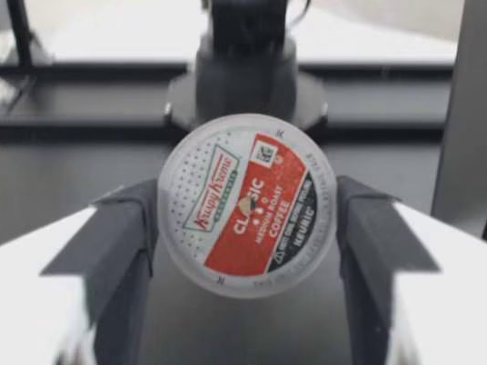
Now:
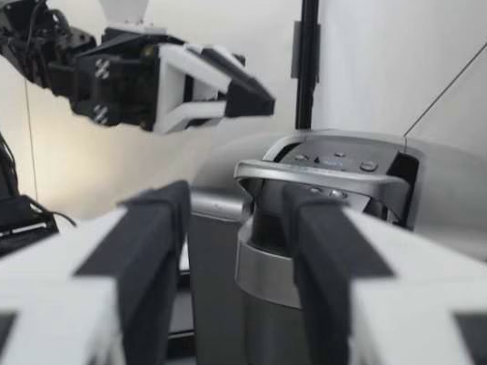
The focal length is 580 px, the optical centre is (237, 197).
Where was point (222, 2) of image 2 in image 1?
out of view
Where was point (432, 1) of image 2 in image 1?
out of view
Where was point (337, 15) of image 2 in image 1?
out of view
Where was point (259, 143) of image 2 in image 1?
out of view
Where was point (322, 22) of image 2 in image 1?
out of view
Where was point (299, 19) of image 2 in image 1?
out of view
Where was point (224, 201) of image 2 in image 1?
out of view
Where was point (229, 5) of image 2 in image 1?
out of view
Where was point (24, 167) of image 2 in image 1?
out of view
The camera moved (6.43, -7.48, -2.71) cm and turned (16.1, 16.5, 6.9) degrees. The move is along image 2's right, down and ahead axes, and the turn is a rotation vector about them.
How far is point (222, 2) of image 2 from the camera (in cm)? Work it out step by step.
Same point in image 1: out of view, so can't triangulate
Depth ≈ 92.0 cm
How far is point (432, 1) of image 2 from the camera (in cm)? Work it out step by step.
Same point in image 1: out of view, so can't triangulate
Depth ≈ 63.0 cm
